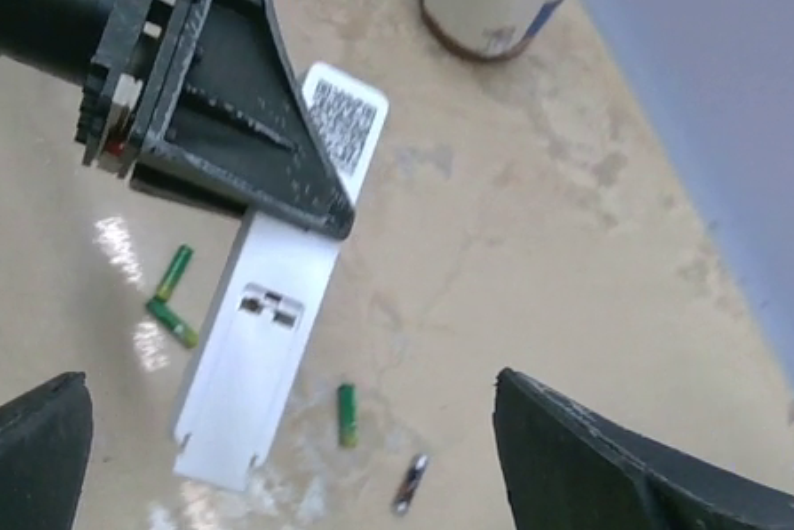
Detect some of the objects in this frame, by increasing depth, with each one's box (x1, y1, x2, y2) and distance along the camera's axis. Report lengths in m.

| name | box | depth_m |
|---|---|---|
| green battery | [146, 299, 199, 349] | 0.470 |
| green battery | [337, 382, 359, 448] | 0.486 |
| green battery | [155, 245, 194, 302] | 0.488 |

